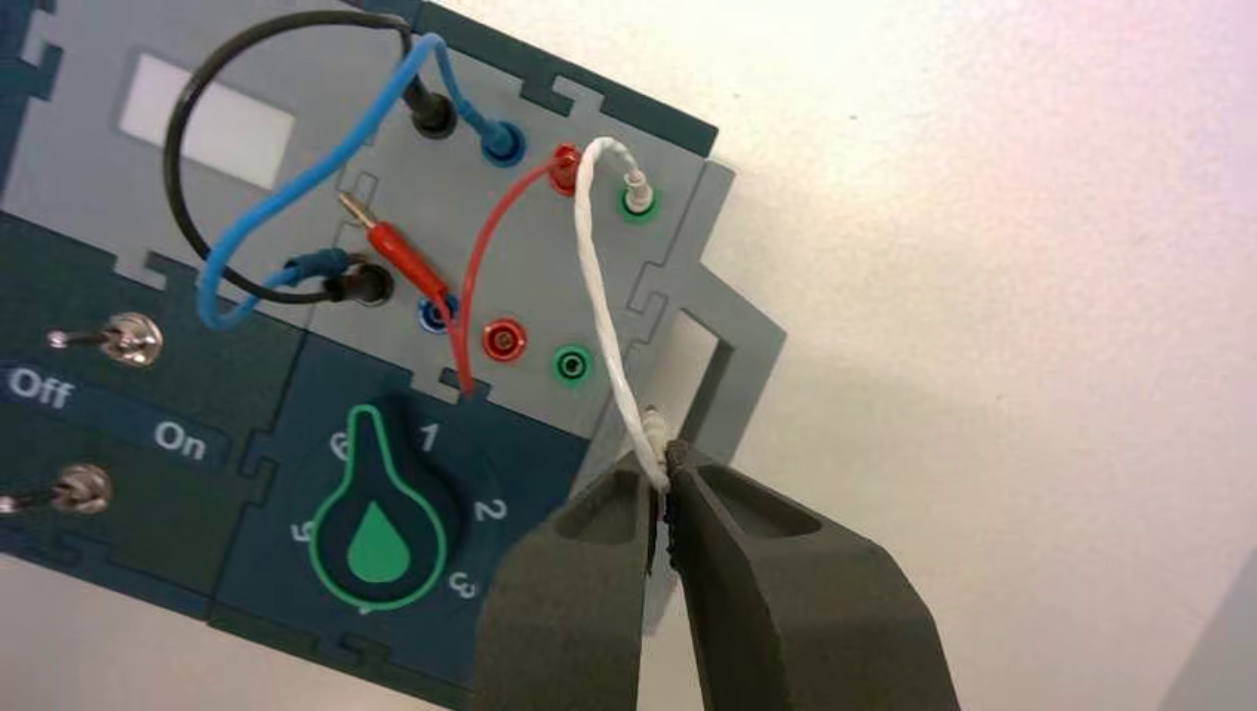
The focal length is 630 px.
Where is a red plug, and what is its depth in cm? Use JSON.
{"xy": [386, 237], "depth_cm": 19.2}
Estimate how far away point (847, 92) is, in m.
0.280
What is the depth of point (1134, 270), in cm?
29.4
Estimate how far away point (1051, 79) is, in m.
0.282
